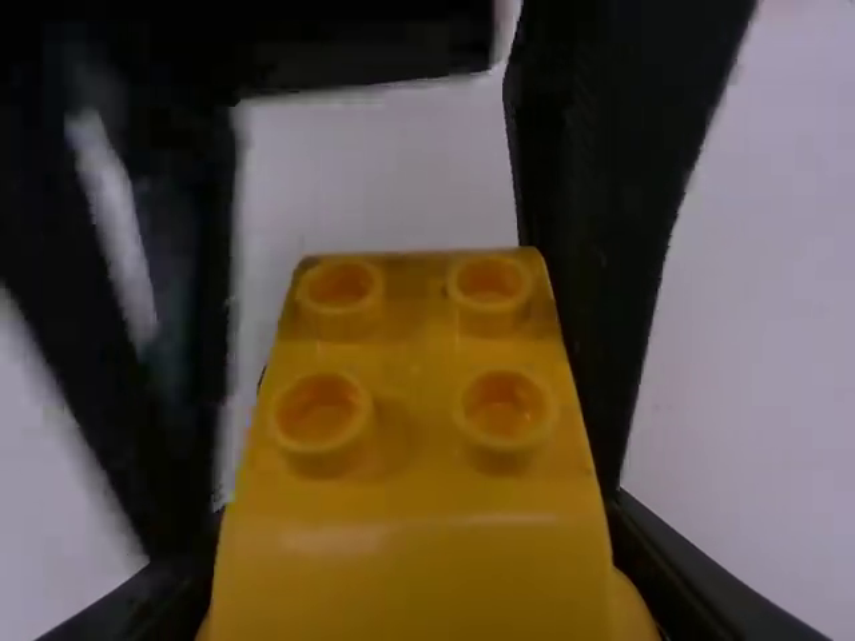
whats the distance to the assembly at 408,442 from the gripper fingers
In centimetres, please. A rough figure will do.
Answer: 4 cm
